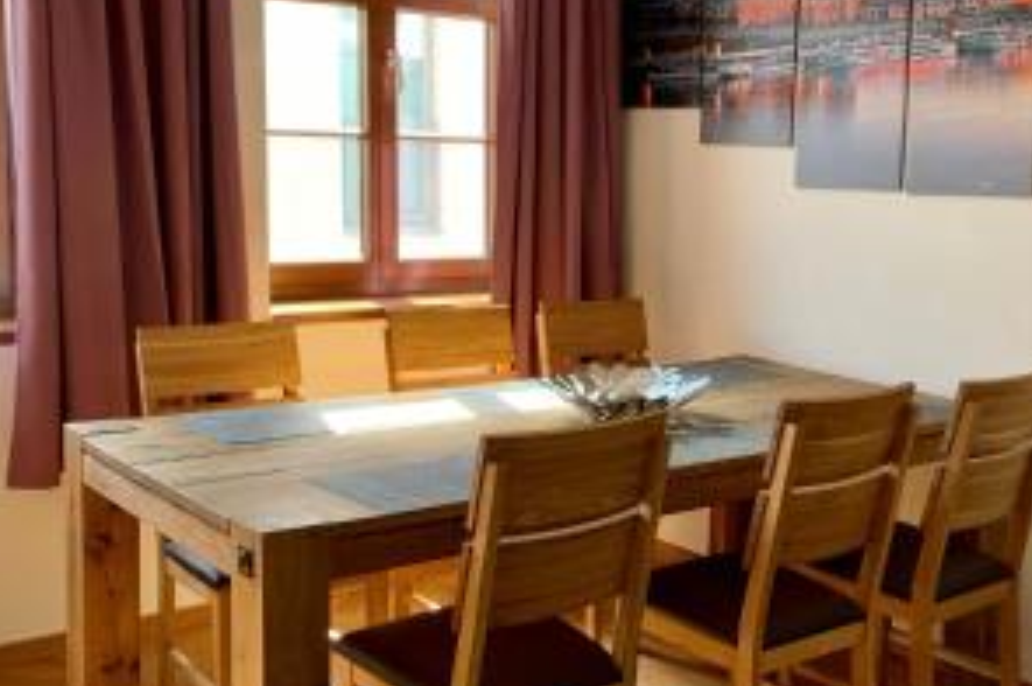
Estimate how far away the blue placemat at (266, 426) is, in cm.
292.1
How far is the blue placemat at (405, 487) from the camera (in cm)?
248.6
